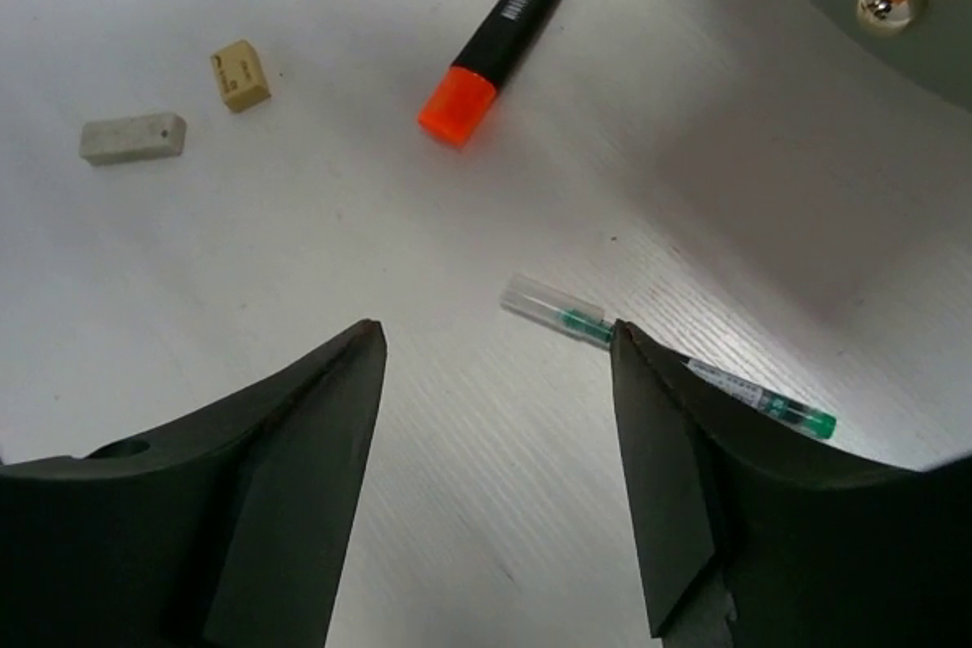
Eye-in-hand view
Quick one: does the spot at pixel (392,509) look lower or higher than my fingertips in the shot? lower
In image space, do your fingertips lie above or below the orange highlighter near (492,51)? below
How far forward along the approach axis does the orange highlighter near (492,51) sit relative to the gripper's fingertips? 0.190 m
